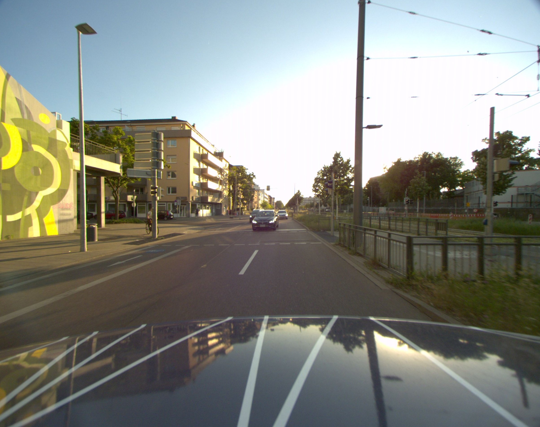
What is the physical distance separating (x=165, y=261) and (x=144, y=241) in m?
5.62

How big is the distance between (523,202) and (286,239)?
50946mm

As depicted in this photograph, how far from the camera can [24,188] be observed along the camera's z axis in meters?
10.3

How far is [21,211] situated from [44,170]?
2.48m

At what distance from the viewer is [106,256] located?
25.6ft

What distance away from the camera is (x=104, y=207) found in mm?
16449

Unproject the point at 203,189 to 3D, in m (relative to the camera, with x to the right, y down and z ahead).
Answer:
(-13.51, -4.75, 41.12)

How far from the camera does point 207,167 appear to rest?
43356mm

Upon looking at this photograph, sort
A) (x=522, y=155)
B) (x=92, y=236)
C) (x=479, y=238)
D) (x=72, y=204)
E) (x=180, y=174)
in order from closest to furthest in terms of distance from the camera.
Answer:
(x=92, y=236) → (x=479, y=238) → (x=72, y=204) → (x=180, y=174) → (x=522, y=155)

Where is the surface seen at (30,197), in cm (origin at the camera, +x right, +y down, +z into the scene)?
(-1257, -86, 1052)

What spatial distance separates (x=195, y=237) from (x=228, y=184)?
137 feet

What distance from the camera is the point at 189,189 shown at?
3531cm

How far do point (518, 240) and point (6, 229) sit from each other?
2546 cm

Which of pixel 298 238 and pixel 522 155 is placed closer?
pixel 298 238

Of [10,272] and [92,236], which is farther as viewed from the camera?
[92,236]

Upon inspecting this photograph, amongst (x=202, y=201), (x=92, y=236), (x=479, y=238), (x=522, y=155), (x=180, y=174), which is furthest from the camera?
(x=522, y=155)

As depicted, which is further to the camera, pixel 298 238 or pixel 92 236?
pixel 298 238

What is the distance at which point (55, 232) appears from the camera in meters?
11.7

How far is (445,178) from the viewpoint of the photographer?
51.1 meters

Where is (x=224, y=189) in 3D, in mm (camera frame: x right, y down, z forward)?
(-11269, -5863, 50390)

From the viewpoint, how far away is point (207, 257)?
24.2 ft

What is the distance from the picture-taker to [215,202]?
4682 cm

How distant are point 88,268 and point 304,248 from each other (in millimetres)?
7534
